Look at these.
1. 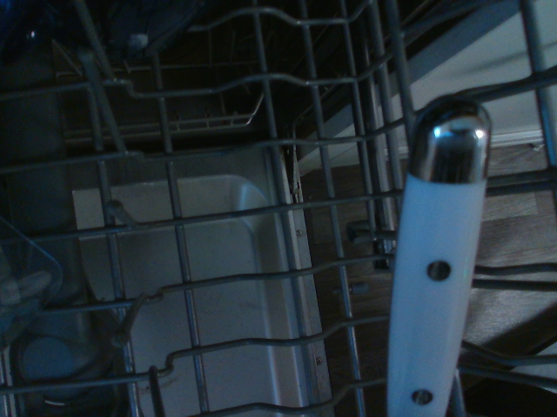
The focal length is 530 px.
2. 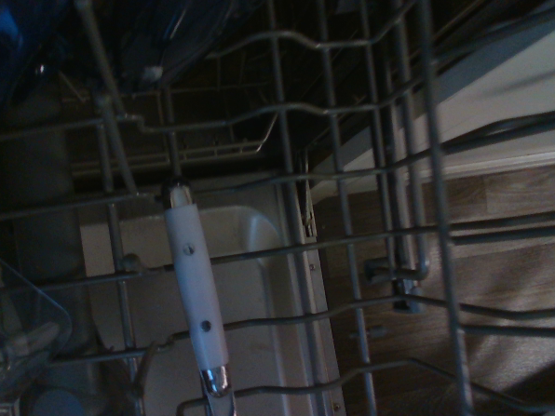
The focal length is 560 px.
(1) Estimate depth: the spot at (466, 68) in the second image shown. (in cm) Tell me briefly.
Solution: 35 centimetres.
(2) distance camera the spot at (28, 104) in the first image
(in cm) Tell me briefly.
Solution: The camera is 22 centimetres from the spot at (28, 104) in the first image.
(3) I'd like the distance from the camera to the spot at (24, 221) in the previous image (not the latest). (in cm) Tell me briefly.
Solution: I'd estimate 22 centimetres.
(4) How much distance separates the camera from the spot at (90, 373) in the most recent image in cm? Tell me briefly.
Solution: I'd say 24 centimetres.
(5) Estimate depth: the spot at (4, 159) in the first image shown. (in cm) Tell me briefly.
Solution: The spot at (4, 159) in the first image shown sits about 22 centimetres away.
